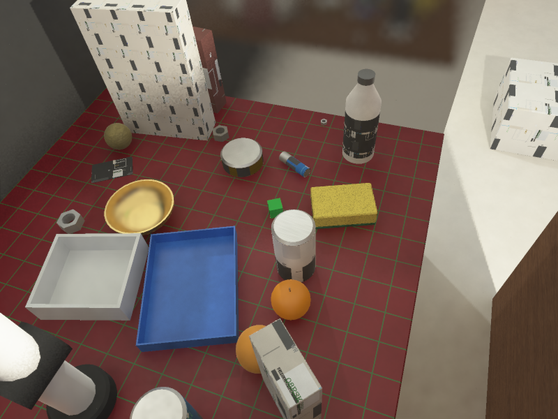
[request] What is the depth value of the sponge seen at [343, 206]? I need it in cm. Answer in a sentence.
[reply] The camera sees the sponge seen at [343, 206] at a depth of 75.3 centimeters.
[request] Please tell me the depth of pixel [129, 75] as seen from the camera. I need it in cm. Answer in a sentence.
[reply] The scene depth at pixel [129, 75] is 83.3 centimeters.
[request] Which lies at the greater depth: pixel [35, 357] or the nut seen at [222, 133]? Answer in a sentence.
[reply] In this photo, of pixel [35, 357] and the nut seen at [222, 133], the more distant one is the nut seen at [222, 133].
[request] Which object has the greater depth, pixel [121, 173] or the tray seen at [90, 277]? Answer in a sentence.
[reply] Comparing the tray seen at [90, 277] and pixel [121, 173], the more distant object is pixel [121, 173].
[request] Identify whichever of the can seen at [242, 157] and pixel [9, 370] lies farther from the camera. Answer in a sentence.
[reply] Between the can seen at [242, 157] and pixel [9, 370], the more distant from the lens is the can seen at [242, 157].
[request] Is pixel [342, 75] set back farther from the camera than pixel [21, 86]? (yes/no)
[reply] yes
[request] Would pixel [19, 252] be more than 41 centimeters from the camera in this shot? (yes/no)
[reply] yes
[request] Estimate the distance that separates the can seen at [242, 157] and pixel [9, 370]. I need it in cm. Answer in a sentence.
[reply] The distance separating the can seen at [242, 157] and pixel [9, 370] is roughly 53.3 centimeters.
